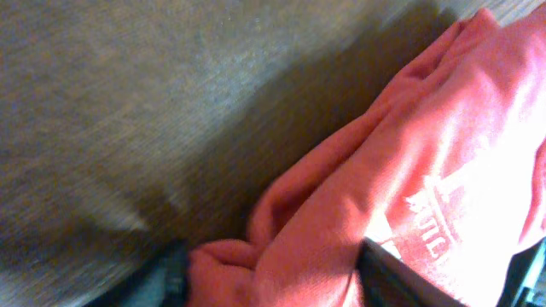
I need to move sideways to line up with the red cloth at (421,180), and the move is five centimetres right.
